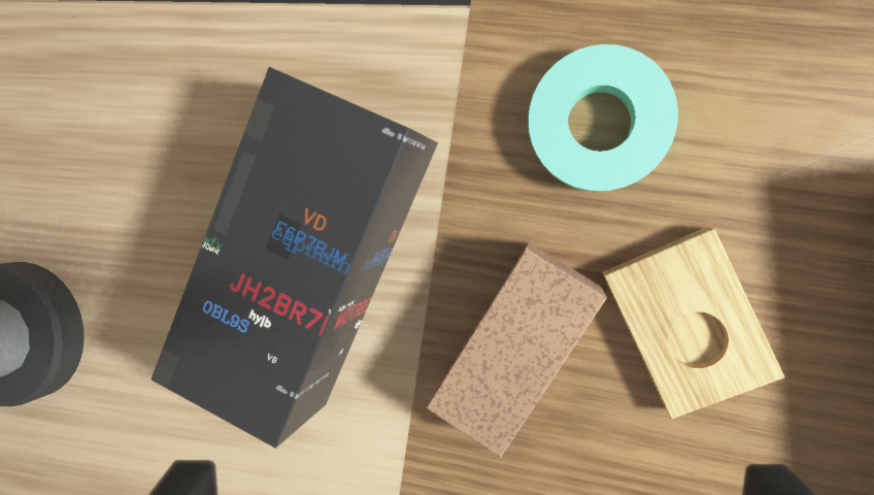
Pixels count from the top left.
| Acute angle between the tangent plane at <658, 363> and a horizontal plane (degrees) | 0° |
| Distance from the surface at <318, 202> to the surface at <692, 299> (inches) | 7.3 inches |
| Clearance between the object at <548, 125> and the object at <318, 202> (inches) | 2.0 inches |
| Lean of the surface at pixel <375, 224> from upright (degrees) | 0° |
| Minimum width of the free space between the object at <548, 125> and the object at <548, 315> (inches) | 1.4 inches |
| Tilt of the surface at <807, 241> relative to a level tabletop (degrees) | 0° |
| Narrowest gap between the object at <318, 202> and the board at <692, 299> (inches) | 4.3 inches |
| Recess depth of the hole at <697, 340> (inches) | 0.3 inches |
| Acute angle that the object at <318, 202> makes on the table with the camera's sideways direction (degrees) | 66° |
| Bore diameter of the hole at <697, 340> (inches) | 1.1 inches |
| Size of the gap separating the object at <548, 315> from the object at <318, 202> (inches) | 2.2 inches |
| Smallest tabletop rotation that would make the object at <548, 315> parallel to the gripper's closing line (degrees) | 60° |
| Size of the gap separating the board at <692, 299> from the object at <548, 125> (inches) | 1.4 inches |
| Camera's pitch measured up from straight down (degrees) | 12° |
